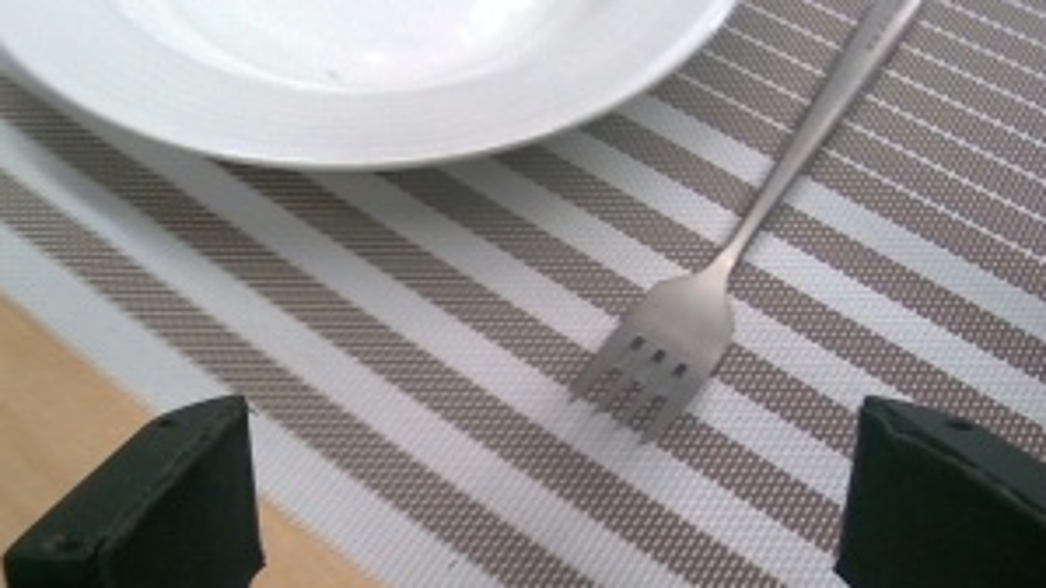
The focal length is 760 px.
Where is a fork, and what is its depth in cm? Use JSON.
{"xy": [722, 267], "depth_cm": 19.0}
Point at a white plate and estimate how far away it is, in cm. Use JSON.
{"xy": [337, 64], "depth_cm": 20.7}
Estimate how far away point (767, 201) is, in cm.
19.7
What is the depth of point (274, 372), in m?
0.177
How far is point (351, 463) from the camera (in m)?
0.168
